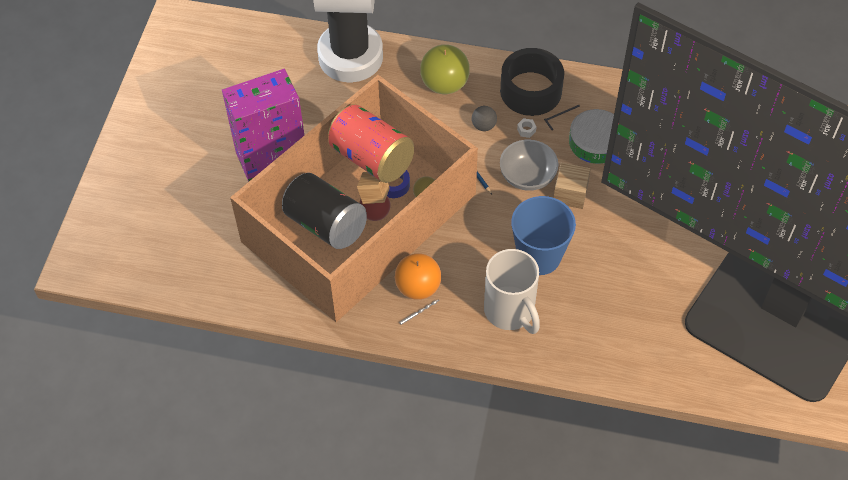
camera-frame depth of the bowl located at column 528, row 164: 2.01m
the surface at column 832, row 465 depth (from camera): 2.57m
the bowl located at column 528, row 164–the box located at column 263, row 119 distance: 0.41m
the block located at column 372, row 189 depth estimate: 1.89m
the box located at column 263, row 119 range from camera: 1.89m
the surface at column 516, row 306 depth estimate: 1.80m
